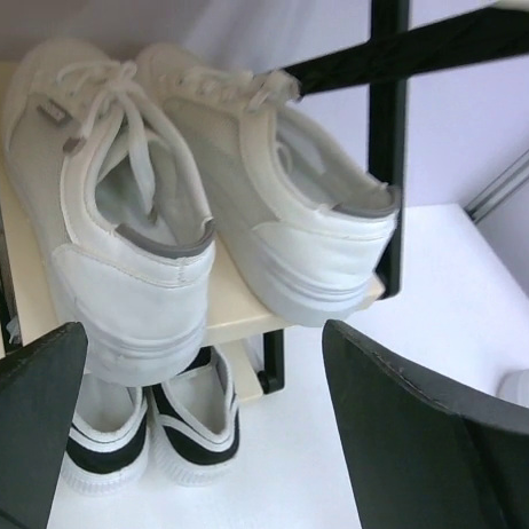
Q: If you subtract the horizontal image position of the white sneaker at (304, 220) from that of the black-and-white sneaker at (105, 458), measured from the left edge, is the result positive?
A: no
Q: Suppose the black-and-white sneaker at (105, 458) and the white sneaker at (304, 220) were aligned directly in front of the lens, one behind the other. Which would be hidden, the black-and-white sneaker at (105, 458) or the white sneaker at (304, 220)?
A: the black-and-white sneaker
